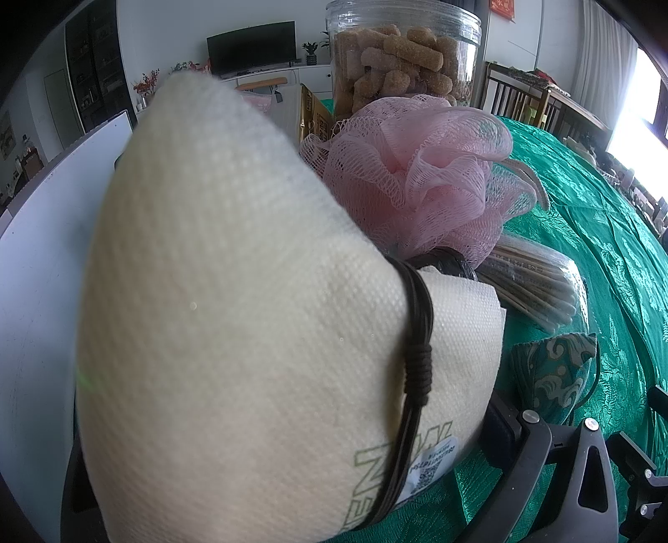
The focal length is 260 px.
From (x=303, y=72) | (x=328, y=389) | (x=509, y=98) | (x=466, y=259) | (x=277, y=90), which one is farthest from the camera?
(x=303, y=72)

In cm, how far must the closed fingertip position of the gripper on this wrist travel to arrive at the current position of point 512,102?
236.2

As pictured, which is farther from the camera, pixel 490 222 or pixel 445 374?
pixel 490 222

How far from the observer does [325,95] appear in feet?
6.526

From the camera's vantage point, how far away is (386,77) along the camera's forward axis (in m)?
0.133

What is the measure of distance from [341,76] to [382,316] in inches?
7.98

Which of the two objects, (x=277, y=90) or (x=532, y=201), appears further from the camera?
(x=277, y=90)

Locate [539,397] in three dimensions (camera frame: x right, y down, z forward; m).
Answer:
(0.087, 0.048, 0.079)

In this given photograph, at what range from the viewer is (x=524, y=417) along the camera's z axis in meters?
0.061

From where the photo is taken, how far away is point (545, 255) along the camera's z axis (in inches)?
4.38

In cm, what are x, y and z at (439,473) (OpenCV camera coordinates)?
(3.4, 6.4, 6.6)

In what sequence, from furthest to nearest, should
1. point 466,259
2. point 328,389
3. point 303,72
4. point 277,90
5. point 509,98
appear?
point 303,72 → point 509,98 → point 277,90 → point 466,259 → point 328,389

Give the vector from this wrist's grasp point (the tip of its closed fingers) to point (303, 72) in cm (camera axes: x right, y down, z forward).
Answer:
(-33.9, -204.9, 166.5)

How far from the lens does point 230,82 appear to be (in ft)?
5.664

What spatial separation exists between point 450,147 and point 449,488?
13.5cm

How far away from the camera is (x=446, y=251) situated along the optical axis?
0.307 ft

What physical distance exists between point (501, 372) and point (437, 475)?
2.54 inches

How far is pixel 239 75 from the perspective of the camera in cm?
171.9

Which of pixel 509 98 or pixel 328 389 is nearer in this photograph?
pixel 328 389

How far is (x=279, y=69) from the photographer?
1749mm

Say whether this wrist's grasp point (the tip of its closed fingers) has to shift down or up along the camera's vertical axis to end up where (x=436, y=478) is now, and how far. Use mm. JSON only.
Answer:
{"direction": "down", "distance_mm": 32}

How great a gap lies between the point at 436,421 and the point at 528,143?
51.4 centimetres

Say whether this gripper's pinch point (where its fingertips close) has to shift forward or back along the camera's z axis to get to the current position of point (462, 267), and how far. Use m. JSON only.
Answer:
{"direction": "back", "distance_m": 0.039}

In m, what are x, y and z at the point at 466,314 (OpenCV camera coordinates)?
(0.036, 0.008, 0.066)

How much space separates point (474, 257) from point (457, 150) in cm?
4.4

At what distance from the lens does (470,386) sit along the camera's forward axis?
0.066 metres

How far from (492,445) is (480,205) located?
8.2cm
